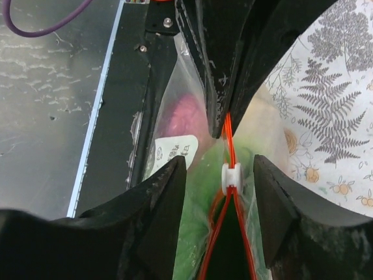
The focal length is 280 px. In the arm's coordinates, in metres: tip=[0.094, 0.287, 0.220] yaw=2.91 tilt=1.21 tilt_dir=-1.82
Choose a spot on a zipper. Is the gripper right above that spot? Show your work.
Zipper: pixel (232, 177)
Going straight down, the gripper lands at: (219, 167)
Gap right in the image ≈ 0.005 m
Gap up in the image ≈ -0.010 m
Image right, in the arm's axes = (cos(yaw), sin(yaw)) = (cos(2.91), sin(2.91)) = (-0.973, 0.230)
Image up, in the arm's axes = (-sin(yaw), cos(yaw)) = (-0.230, -0.973)
Move = gap right × image right + gap up × image up = 0.005 × (-0.973, 0.230) + (-0.010) × (-0.230, -0.973) = (-0.003, 0.011) m
New position = tip + move = (0.094, 0.287) + (-0.003, 0.011) = (0.091, 0.298) m
Distance to move = √((-0.003)² + 0.011²) = 0.011 m
Lined up (within 0.02 m)? 0.011 < 0.02, so yes
